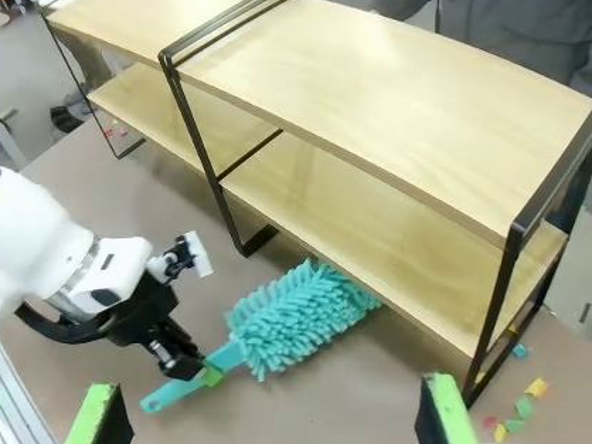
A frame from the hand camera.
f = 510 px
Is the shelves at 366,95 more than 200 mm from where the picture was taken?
yes
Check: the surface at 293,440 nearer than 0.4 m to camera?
no
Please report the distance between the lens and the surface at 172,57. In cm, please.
about 54 cm
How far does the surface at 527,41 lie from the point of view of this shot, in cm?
about 70 cm
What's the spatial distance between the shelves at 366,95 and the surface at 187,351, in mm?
about 333 mm
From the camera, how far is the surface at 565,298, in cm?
about 155 cm
